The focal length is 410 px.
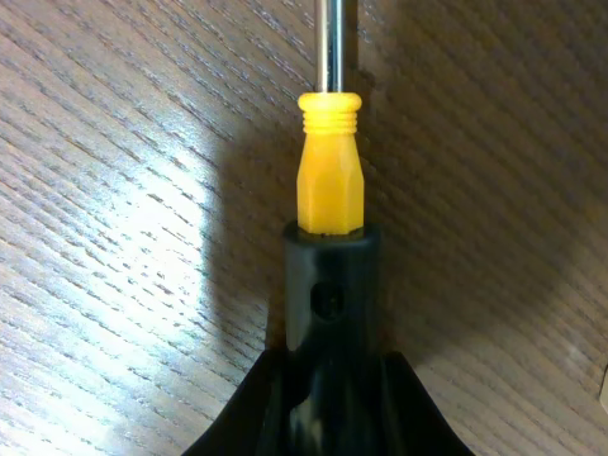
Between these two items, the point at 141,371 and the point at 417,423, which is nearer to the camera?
the point at 417,423

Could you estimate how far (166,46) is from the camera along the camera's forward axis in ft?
0.251

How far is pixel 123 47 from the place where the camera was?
0.252 feet

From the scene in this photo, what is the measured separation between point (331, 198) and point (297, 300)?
0.067ft

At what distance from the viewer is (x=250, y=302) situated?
93mm

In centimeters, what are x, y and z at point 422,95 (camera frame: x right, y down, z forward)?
(2.3, -2.5, 7.7)

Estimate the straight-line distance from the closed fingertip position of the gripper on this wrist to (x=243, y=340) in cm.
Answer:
2.2

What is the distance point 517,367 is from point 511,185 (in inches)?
1.88

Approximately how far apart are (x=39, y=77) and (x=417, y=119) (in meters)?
0.070

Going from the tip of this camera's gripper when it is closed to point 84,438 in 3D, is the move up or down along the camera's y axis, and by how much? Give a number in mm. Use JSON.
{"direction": "down", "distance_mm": 19}

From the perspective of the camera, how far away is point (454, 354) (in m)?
0.096

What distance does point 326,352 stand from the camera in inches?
3.06

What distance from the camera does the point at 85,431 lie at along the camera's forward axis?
0.106m

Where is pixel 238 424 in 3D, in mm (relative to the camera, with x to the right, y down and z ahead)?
(-10, 29, 62)

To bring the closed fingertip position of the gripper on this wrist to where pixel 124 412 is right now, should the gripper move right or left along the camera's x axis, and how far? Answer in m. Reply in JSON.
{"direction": "left", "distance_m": 0.051}

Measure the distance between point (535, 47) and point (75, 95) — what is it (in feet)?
0.284

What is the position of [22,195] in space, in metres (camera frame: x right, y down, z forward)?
(-0.056, -0.006, 0.086)

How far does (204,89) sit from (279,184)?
0.074 ft

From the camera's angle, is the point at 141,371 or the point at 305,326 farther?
the point at 141,371

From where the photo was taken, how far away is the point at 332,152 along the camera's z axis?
7.2cm

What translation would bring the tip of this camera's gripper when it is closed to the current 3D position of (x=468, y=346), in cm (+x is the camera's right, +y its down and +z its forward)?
(3.2, -0.5, 0.1)

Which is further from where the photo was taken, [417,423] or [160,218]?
[160,218]

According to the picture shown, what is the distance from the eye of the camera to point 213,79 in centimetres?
7.8

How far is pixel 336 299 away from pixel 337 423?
0.025m

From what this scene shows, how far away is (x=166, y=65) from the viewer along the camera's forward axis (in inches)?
3.05
